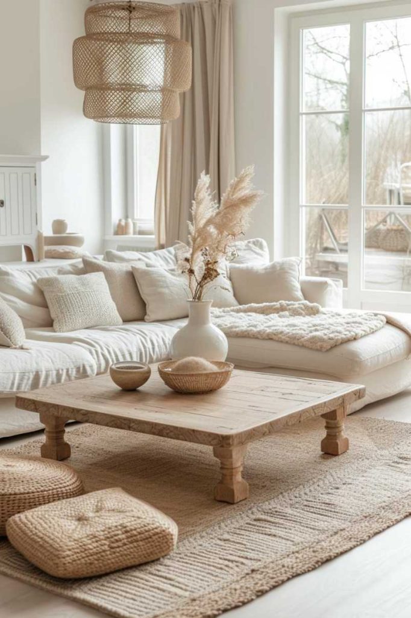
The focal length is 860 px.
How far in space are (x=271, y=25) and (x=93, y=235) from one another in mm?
2322

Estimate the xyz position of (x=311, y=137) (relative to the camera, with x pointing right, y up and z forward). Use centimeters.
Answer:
(81, 130, 654)

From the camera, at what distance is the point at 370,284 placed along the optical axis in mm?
6402

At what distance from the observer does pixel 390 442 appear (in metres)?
3.73

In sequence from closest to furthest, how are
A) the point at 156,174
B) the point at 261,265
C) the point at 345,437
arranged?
the point at 345,437, the point at 261,265, the point at 156,174

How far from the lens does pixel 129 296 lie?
4957 millimetres

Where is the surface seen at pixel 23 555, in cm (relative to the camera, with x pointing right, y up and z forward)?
(-52, -71, 248)

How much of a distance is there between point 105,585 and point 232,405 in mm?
1007

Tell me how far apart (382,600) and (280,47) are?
4.96m

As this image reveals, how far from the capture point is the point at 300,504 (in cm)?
295

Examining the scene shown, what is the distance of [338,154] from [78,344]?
304cm

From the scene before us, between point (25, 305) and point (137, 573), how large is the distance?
2.40m

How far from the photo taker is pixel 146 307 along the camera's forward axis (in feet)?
16.3

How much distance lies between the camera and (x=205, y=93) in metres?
6.61

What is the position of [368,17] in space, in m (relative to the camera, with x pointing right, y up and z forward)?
(1.16, 2.07, 6.13)

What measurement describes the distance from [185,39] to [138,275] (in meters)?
2.51

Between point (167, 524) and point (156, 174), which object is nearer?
point (167, 524)

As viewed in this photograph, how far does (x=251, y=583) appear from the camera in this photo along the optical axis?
91.1 inches

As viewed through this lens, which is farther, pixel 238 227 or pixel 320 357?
pixel 320 357

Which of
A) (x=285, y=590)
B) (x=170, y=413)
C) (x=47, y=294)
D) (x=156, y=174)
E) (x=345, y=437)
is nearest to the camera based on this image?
(x=285, y=590)

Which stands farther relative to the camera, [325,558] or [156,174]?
[156,174]

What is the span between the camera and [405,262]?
6.21m

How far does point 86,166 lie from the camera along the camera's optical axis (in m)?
7.25
